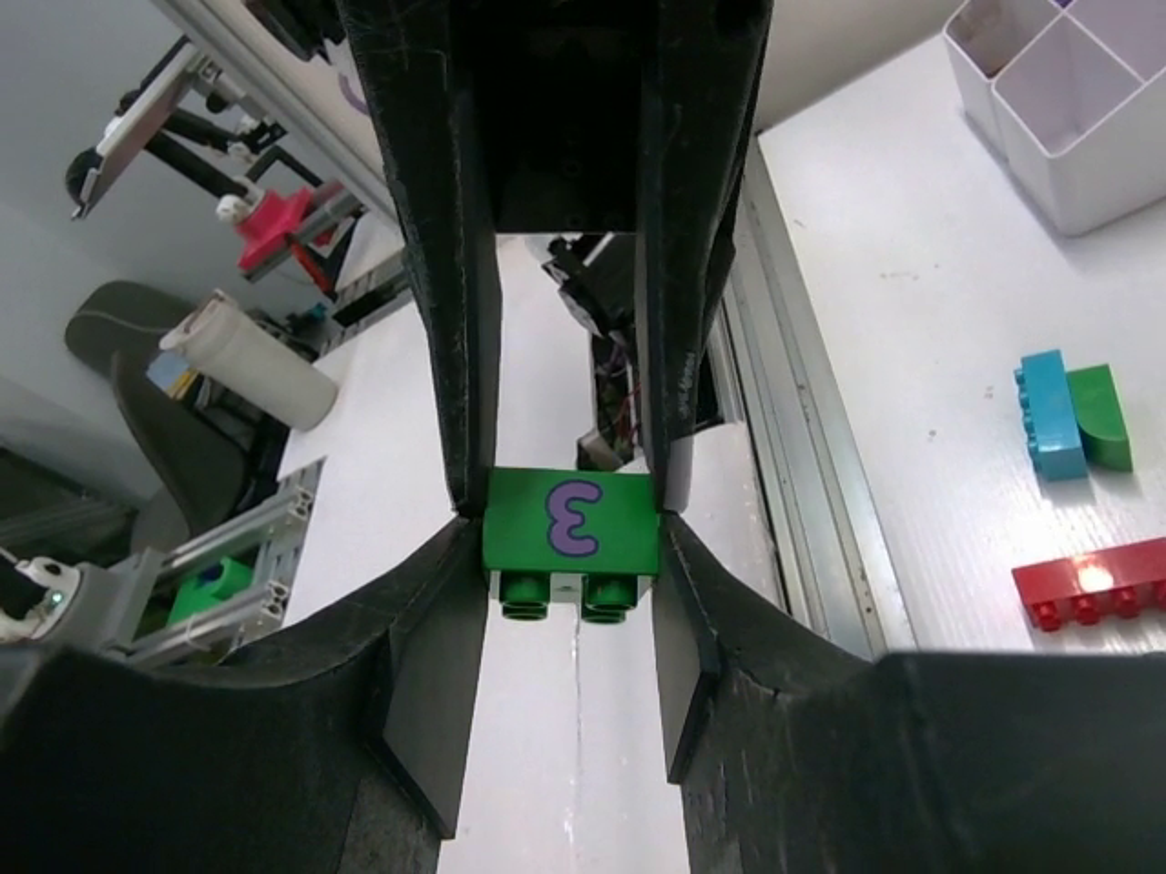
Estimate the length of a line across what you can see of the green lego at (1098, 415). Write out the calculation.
Real size ~ 5.2 cm
Edge pixels: (1087, 369), (1112, 468)
Apparent size = sqrt((1112 - 1087)**2 + (468 - 369)**2) = 102 px
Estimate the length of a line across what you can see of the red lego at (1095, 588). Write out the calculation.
Real size ~ 3.0 cm
Edge pixels: (1088, 554), (1102, 617)
Apparent size = sqrt((1102 - 1088)**2 + (617 - 554)**2) = 65 px
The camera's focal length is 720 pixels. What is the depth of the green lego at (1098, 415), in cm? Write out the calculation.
Depth = focal length * real size / apparent size = 720 * 5.2 / 102 = 36.7 cm
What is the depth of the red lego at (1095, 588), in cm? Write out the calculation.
Depth = focal length * real size / apparent size = 720 * 3.0 / 65 = 33.2 cm
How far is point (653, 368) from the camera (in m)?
0.121
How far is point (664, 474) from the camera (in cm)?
12.4
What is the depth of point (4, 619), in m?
0.813
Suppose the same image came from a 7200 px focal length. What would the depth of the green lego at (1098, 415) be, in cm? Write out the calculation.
Depth = focal length * real size / apparent size = 7200 * 5.2 / 102 = 367.1 cm
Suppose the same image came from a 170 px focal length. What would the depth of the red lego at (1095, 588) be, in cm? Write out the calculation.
Depth = focal length * real size / apparent size = 170 * 3.0 / 65 = 7.8 cm
